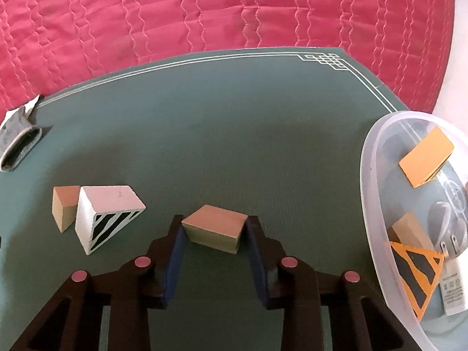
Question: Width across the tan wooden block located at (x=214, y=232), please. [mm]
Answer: 32

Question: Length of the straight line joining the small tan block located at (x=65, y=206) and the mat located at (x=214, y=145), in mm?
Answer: 132

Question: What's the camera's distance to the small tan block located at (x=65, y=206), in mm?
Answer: 132

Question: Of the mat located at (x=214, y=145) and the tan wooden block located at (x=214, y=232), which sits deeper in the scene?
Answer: mat

